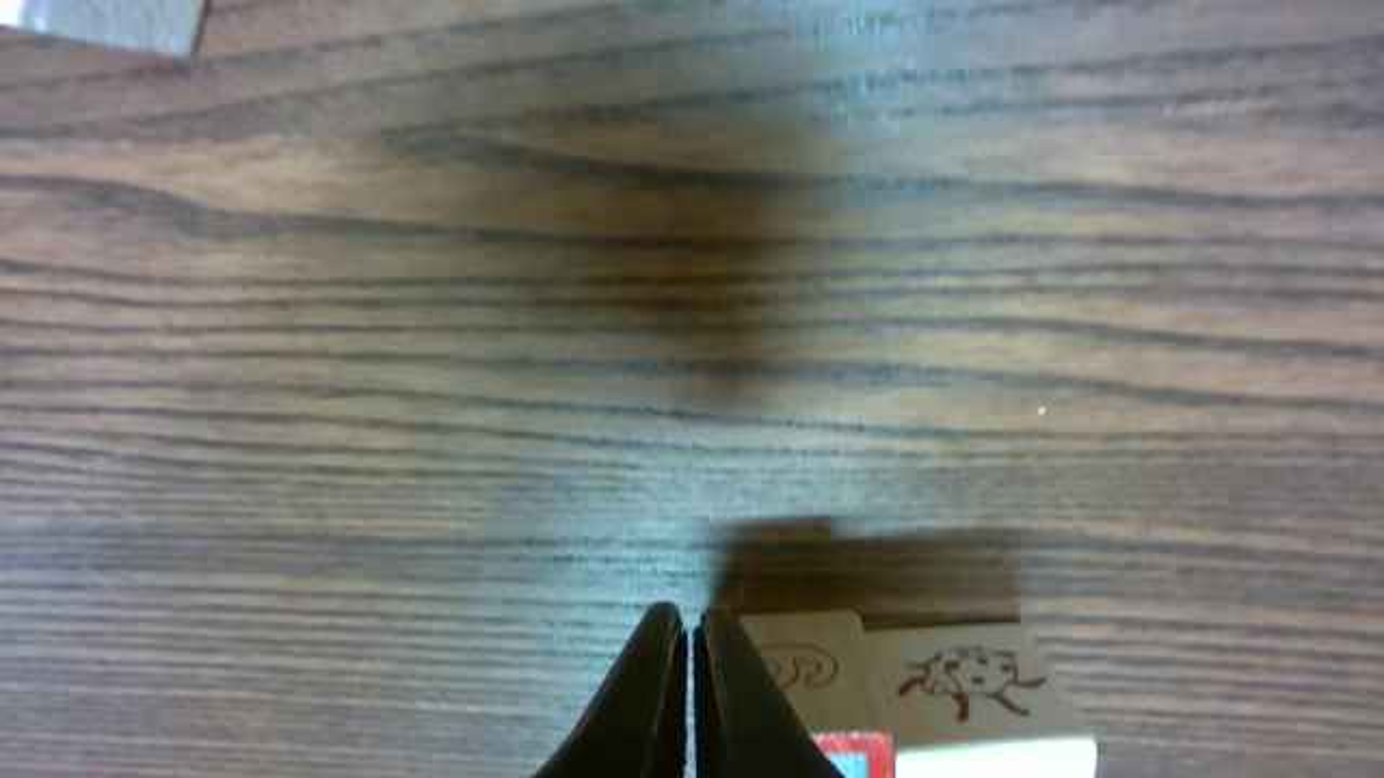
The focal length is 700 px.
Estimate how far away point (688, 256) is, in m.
0.115
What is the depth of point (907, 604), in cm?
13.3
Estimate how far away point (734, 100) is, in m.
0.107
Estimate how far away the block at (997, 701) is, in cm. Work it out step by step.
Real size ≈ 3.0 cm
Endpoints: (883, 701), (1071, 701)
Apparent size = 1071 - 883 = 188 px
Distance from the camera = focal length × real size / apparent size = 700 × 3.0 / 188 = 11.2 cm
